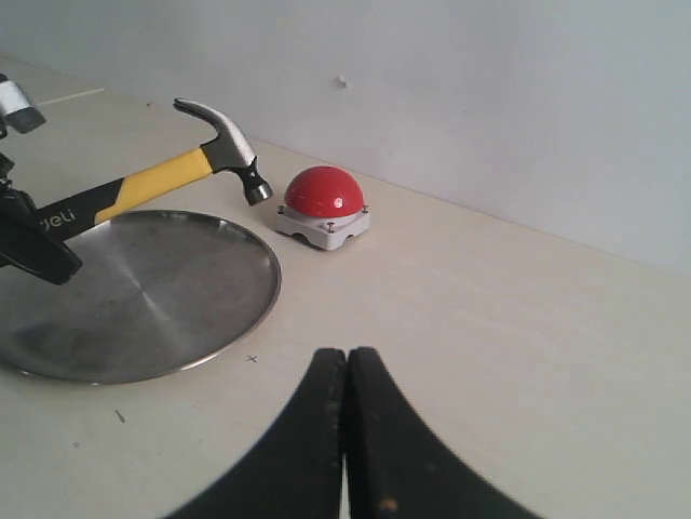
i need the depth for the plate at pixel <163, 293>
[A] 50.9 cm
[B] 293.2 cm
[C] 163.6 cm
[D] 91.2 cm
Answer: A
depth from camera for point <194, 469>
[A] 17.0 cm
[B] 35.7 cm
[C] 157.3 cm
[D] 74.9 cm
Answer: B
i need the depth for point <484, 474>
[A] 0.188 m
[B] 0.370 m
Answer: B
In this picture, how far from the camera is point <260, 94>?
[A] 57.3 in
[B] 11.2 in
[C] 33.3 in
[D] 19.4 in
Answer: C
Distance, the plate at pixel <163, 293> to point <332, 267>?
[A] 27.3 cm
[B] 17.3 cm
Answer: B
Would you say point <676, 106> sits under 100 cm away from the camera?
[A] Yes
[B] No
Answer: A
